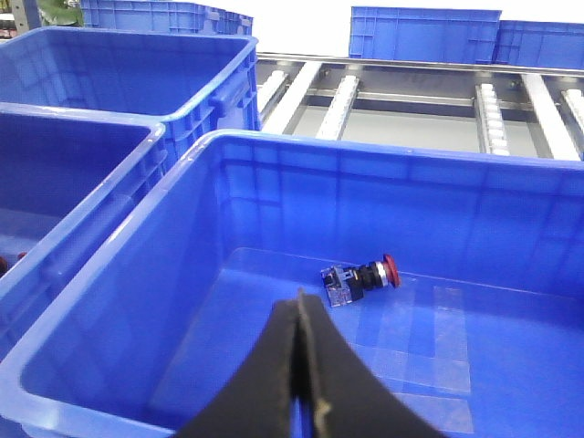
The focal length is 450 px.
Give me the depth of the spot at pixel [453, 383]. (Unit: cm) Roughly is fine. Roughly 41 centimeters.
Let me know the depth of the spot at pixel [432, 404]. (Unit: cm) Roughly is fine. The camera is 40 centimeters from the spot at pixel [432, 404].
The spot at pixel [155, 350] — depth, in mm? 404 millimeters.
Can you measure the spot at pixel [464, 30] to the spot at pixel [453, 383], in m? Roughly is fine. Around 1.18 meters.
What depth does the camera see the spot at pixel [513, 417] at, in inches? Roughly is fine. Somewhere near 15 inches.
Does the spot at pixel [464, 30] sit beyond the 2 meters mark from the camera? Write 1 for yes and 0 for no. 0
